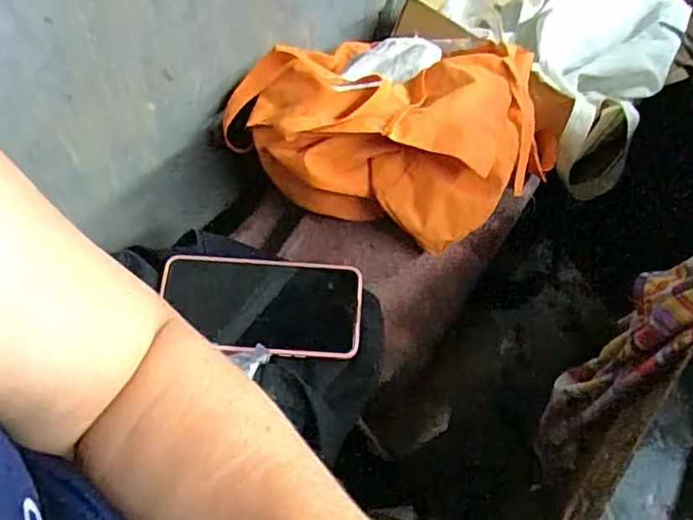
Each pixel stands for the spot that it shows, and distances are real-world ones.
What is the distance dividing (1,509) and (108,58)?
1.387 ft

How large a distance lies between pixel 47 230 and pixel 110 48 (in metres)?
0.342

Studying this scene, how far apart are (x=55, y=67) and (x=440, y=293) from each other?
387 millimetres

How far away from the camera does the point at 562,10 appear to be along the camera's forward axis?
77.4 centimetres

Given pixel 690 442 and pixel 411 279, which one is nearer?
pixel 690 442

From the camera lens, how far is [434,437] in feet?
1.896

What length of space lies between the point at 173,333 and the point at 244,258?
222 millimetres

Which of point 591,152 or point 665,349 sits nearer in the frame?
point 665,349

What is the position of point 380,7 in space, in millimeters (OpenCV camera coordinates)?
(44, -325, 790)

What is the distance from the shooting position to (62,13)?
1.536 ft

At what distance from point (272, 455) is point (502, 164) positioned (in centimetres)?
34.4

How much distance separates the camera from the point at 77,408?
257 millimetres

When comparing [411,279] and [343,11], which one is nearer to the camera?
[411,279]

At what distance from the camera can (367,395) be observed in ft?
1.718

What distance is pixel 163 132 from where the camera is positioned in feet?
2.037

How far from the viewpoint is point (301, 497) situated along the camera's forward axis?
23.5 cm

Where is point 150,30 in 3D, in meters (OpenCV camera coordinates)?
(-0.172, -0.201, 0.539)

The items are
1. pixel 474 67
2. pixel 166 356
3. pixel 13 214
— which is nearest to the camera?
pixel 13 214

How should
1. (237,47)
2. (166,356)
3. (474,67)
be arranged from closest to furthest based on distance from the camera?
(166,356) < (474,67) < (237,47)

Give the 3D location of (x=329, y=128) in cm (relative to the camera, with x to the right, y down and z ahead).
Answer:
(-1.4, -10.9, 51.2)

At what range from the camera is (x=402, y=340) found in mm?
560

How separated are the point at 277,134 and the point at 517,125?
0.211 meters

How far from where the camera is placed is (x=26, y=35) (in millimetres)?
466
